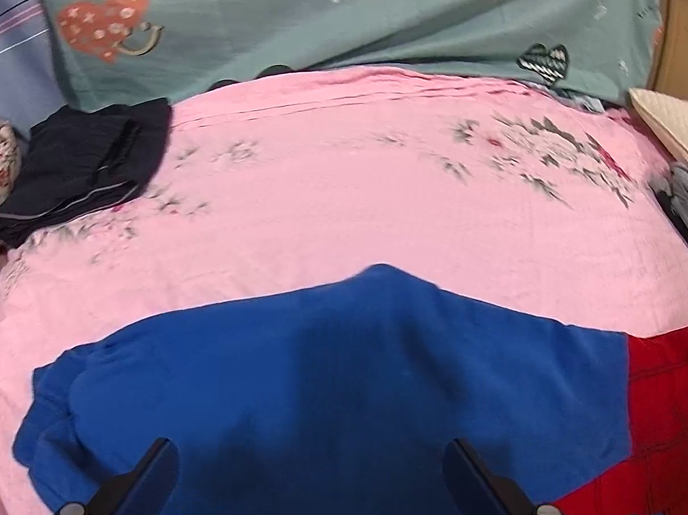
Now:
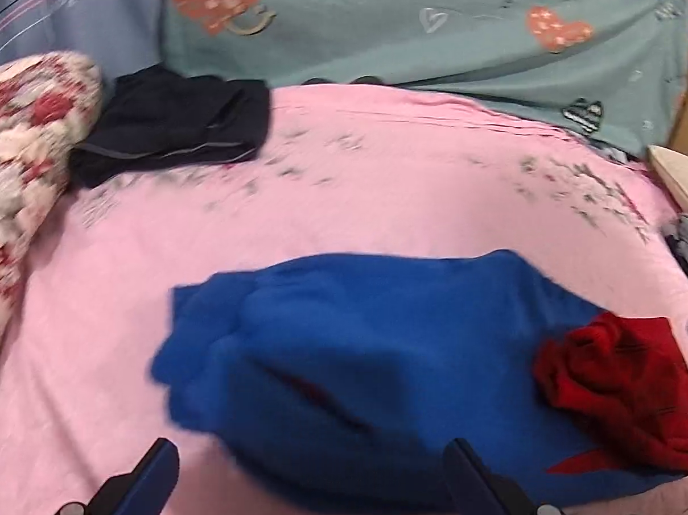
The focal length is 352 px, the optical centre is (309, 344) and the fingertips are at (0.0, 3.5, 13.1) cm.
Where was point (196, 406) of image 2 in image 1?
[49, 484]
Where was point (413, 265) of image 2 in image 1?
[255, 307]
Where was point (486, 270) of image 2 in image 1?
[349, 297]
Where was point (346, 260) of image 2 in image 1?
[177, 318]
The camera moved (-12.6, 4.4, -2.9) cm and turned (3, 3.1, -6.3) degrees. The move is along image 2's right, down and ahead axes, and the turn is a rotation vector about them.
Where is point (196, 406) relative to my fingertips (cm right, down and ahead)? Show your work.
Same point in image 1: (49, 484)
Lens distortion: too large to triangulate
Depth ≈ 18.0 cm
Right of the camera ≈ -6.0 cm
Down from the camera ≈ 3.3 cm
Offset = (right, down, depth) - fingertips = (-6.0, 3.3, 18.0) - (0.0, 3.5, 13.1) = (-6.0, -0.2, 4.9) cm
Between the fingers? no
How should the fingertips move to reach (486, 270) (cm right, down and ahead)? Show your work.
Same point in image 1: (349, 297)
Lens distortion: too large to triangulate
Depth ≈ 24.2 cm
Right of the camera ≈ 13.6 cm
Down from the camera ≈ -5.7 cm
Offset = (right, down, depth) - fingertips = (13.6, -5.7, 24.2) - (0.0, 3.5, 13.1) = (13.6, -9.2, 11.1) cm
Between the fingers? no
